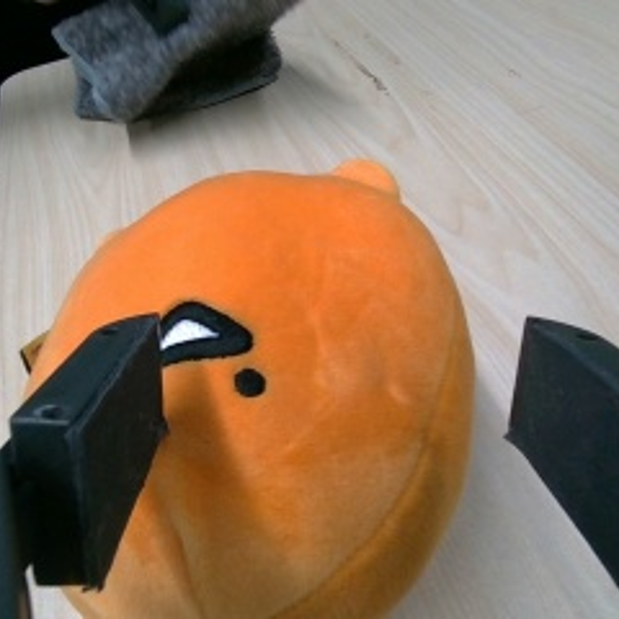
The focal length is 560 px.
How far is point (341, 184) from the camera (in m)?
0.16
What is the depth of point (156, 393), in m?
0.10
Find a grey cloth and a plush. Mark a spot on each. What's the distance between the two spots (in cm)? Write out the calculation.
Grey cloth: pixel (148, 73), depth ~ 33.4 cm
Plush: pixel (284, 266), depth ~ 12.8 cm
Difference across the image ~ 15.5 cm
Depth difference = 33.4 - 12.8 = 20.6 cm
Distance = sqrt(difference across the image**2 + depth difference**2) = sqrt(15.5**2 + 20.6**2) = 25.8 cm
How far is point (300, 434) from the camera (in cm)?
10.6
